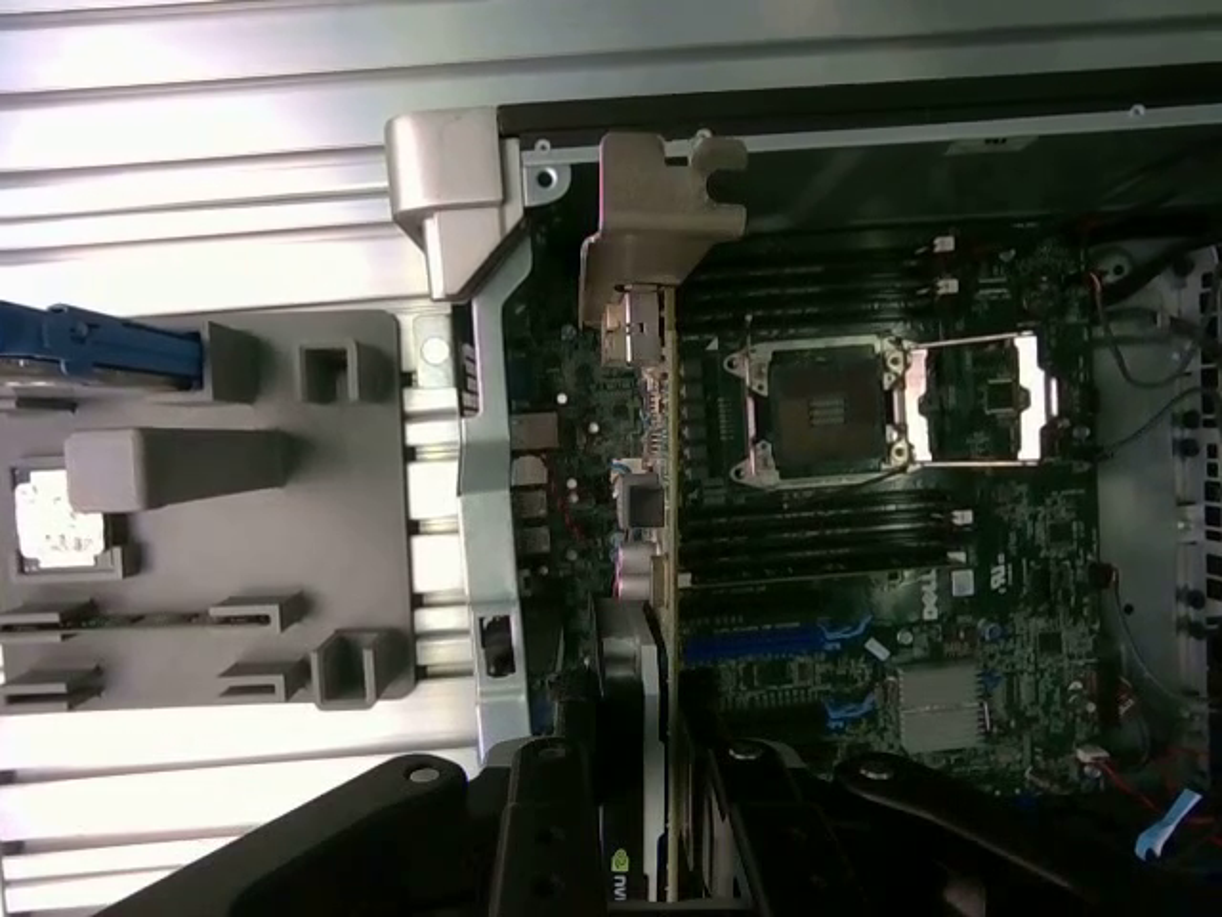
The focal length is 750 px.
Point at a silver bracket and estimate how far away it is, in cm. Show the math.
Location: (455, 180)
Edges: (450, 111), (465, 296)
Span in pixels = √((465 − 450)² + (296 − 111)²) = 186 px
Actual span ≈ 5.6 cm
Depth = focal length × actual span / span in pixels = 750 × 5.6 / 186 = 22.6 cm
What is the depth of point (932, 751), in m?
0.40
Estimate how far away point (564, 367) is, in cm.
38.4
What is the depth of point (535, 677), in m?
0.28
